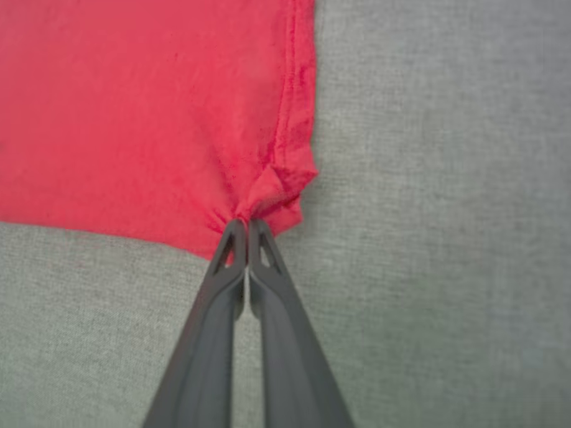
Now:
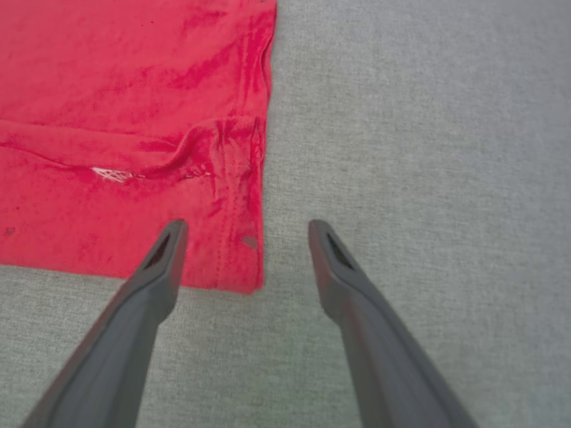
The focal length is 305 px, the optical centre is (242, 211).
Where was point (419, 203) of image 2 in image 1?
[502, 89]
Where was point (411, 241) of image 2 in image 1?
[492, 127]
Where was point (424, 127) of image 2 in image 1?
[507, 15]
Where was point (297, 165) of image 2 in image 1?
[357, 62]
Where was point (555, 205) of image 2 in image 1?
out of view
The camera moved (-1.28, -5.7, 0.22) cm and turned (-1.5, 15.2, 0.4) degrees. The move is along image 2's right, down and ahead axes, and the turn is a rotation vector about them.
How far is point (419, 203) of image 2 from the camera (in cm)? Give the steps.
Match in image 1: (502, 89)
Lens distortion: too large to triangulate
Estimated depth ≈ 15.9 cm
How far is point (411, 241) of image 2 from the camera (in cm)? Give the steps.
Match in image 1: (492, 127)
Lens distortion: too large to triangulate
Estimated depth ≈ 15.4 cm
